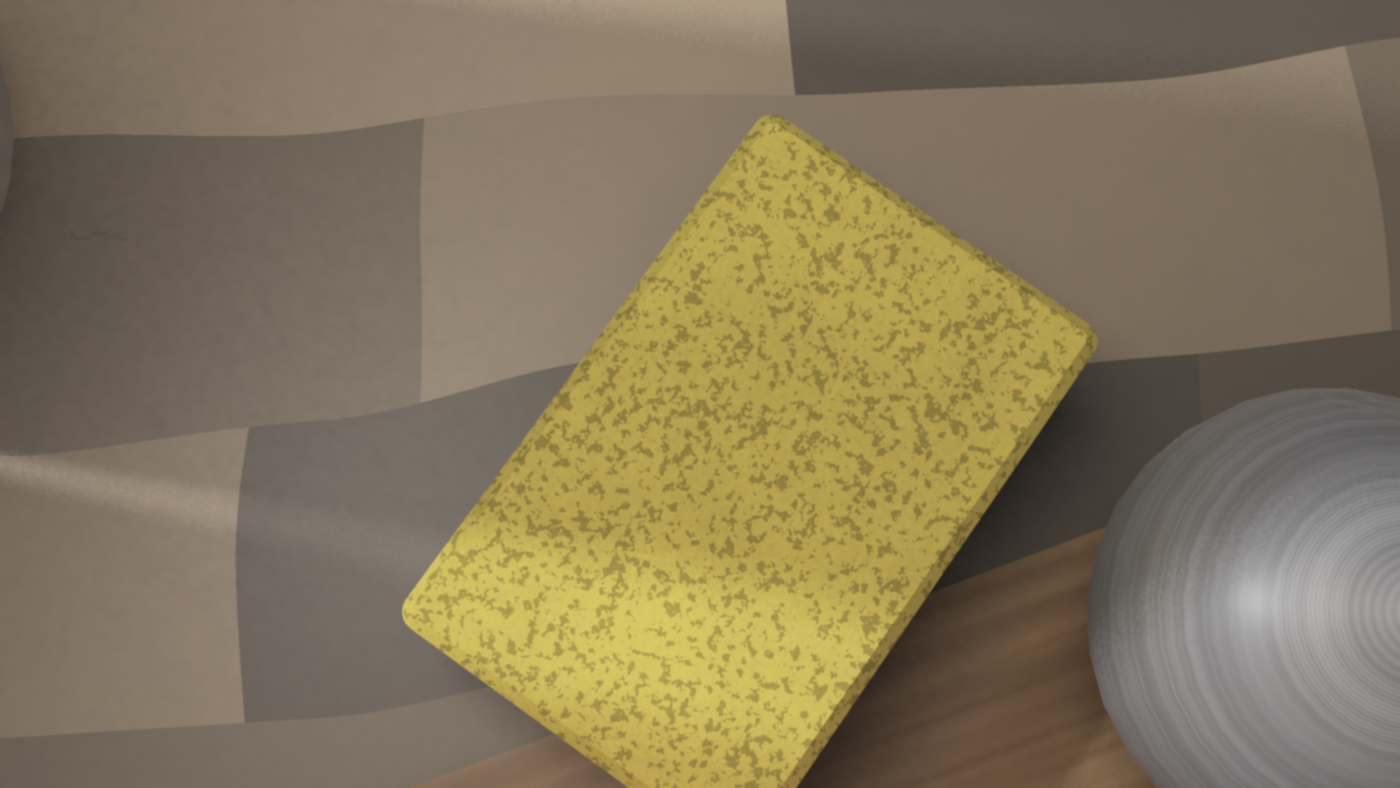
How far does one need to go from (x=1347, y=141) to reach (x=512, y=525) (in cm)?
16.5

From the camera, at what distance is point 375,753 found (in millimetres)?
290

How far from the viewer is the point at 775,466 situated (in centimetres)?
25.8

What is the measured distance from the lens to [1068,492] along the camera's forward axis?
29.7 cm

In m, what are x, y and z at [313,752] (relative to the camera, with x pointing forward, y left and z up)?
(0.290, 0.065, -0.060)

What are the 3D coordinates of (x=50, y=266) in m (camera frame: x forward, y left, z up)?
(0.304, 0.114, 0.022)

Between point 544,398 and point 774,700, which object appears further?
point 544,398

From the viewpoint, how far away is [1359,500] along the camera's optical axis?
22.9 cm

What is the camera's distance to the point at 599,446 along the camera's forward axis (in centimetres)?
25.8

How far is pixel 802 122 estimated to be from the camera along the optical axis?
1.012ft

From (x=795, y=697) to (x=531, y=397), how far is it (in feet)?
0.26

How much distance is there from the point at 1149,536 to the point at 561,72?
0.13 m

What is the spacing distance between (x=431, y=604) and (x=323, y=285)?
0.07 meters

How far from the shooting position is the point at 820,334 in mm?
261

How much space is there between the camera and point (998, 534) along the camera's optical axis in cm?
29.6

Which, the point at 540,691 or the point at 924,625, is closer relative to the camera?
the point at 540,691

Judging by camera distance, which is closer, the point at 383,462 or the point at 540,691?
the point at 540,691

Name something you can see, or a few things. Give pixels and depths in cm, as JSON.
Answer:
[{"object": "sponge", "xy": [751, 476], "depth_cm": 25.8}]
